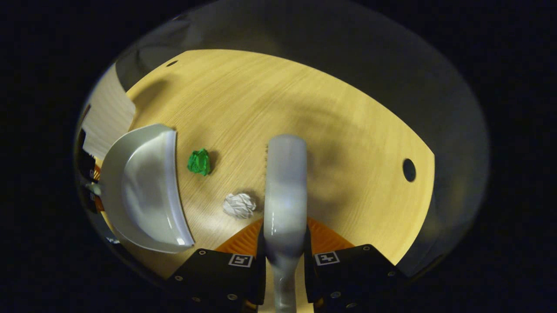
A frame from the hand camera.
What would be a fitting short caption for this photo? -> Robot gripper tidying crumpled paper
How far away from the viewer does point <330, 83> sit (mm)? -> 234 millimeters
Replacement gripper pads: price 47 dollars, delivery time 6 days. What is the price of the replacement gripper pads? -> 47 dollars
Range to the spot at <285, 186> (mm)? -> 108 millimeters
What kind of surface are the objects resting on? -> A light wood-grain tabletop
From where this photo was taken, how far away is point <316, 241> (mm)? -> 82 millimeters
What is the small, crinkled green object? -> It looks like a crumpled ball of green paper.
